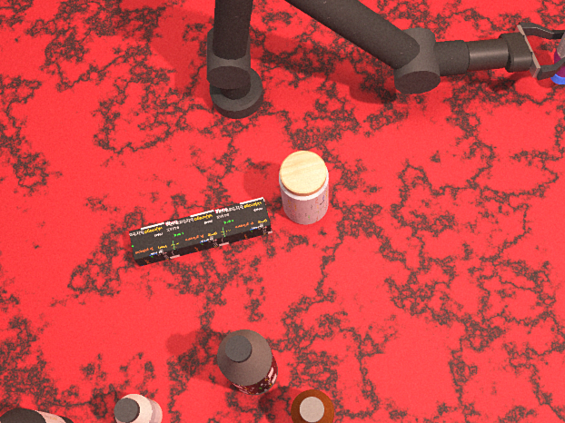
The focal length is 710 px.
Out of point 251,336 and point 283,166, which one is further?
point 283,166

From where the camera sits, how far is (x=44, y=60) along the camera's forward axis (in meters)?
1.202

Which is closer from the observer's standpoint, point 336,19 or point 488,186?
point 336,19

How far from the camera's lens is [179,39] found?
1.201m

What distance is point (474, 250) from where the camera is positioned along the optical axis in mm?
1044

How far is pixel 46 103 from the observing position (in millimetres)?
1172

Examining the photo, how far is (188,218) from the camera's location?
3.441 ft

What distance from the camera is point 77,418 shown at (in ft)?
3.258

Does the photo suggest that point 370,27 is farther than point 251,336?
Yes

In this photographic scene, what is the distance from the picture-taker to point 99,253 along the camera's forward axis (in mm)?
1076

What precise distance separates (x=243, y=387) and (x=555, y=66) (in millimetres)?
623

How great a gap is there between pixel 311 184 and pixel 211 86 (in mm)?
279

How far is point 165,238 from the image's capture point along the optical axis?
1040mm

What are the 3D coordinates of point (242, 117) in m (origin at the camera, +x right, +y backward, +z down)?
(-0.065, -1.134, -0.151)

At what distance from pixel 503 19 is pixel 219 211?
1.890 feet

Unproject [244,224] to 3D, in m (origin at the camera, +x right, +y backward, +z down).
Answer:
(-0.055, -1.040, 0.019)

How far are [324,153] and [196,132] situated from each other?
0.686ft

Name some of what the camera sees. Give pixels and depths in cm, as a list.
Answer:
- bottle [312,410]: 86.3 cm
- jar [304,187]: 95.6 cm
- box [200,231]: 104.0 cm
